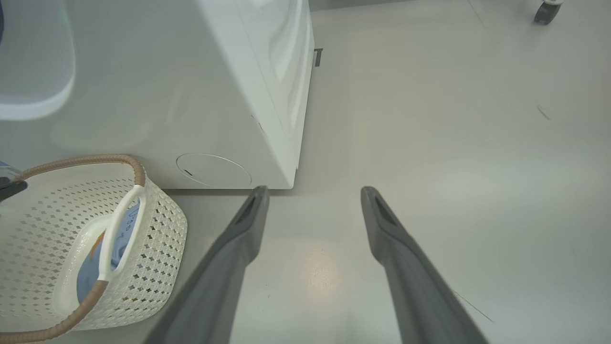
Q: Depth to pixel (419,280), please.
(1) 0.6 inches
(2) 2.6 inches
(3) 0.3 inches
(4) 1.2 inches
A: 2
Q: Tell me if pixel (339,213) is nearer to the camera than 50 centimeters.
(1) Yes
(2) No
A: 1
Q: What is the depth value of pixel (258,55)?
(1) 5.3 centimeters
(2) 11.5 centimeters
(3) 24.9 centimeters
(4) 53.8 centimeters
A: 3
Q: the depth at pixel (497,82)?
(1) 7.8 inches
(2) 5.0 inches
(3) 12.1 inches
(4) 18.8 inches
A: 4
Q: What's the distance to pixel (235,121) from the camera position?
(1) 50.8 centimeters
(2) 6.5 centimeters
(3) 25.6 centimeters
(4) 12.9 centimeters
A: 3
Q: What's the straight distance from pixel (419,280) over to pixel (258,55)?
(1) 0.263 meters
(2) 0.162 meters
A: 1
